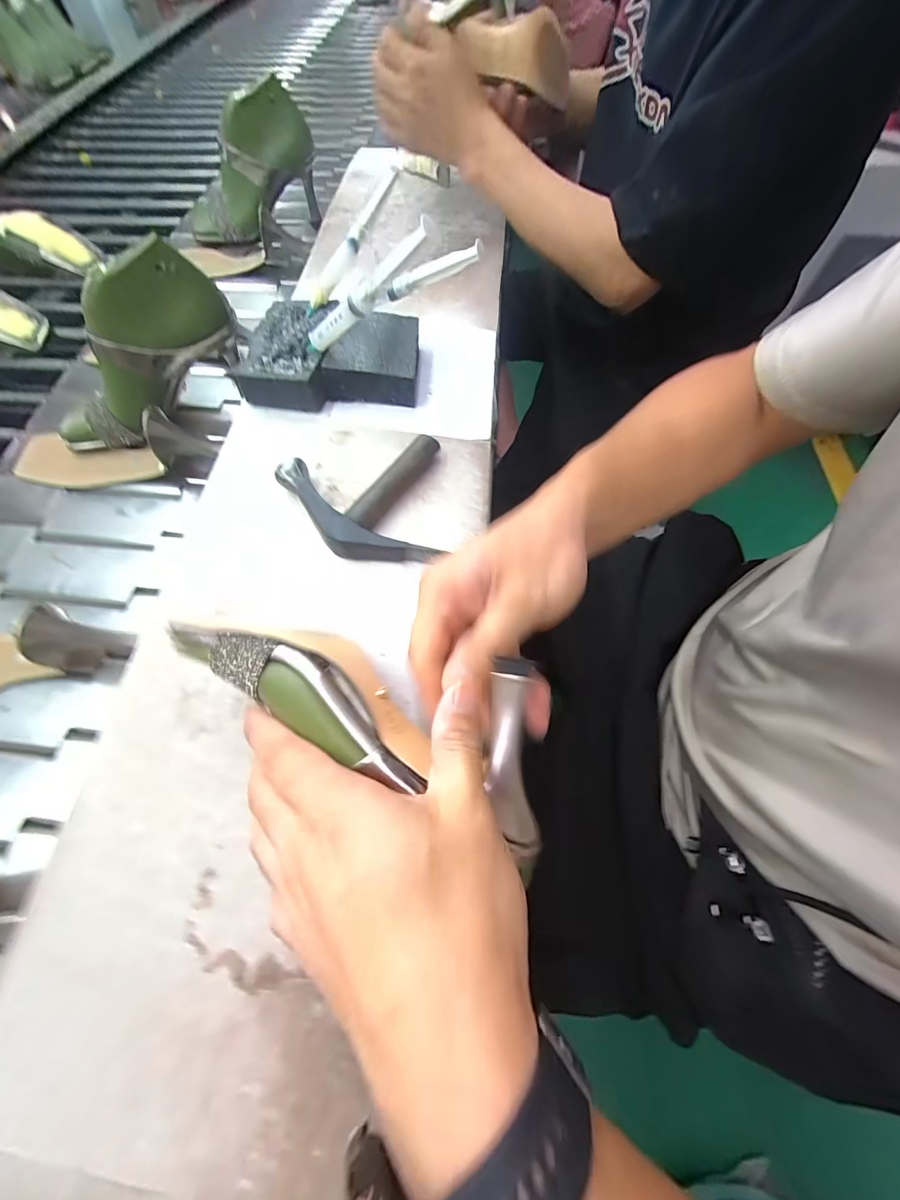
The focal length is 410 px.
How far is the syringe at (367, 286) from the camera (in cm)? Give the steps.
Edges: (428, 231), (309, 351)
Physical size ≈ 13.7 cm
Size in pixels = √((428 - 309)² + (351 - 231)²) = 169 px
Distance from the camera = focal length × physical size / size in pixels = 410 × 13.7 / 169 = 33.2 cm
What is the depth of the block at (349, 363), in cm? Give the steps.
Edges: (232, 368), (417, 388)
Physical size ≈ 18.9 cm
Size in pixels = √((417 - 232)² + (388 - 368)²) = 186 px
Distance from the camera = focal length × physical size / size in pixels = 410 × 18.9 / 186 = 41.7 cm
